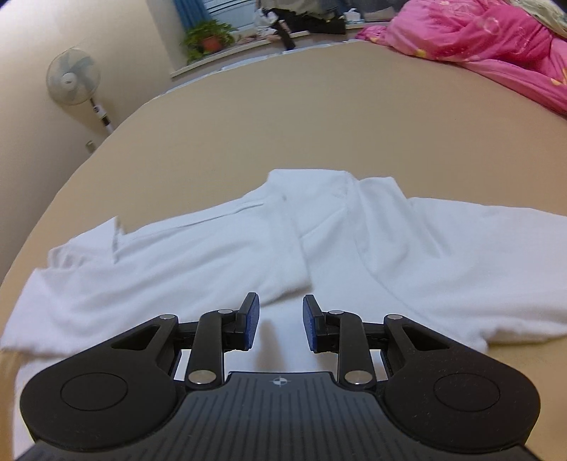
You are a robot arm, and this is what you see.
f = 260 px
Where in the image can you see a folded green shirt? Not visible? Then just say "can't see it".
can't see it

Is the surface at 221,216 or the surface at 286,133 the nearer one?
surface at 221,216

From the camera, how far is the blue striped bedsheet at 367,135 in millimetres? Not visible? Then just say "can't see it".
can't see it

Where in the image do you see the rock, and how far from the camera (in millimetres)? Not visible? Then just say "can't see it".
can't see it

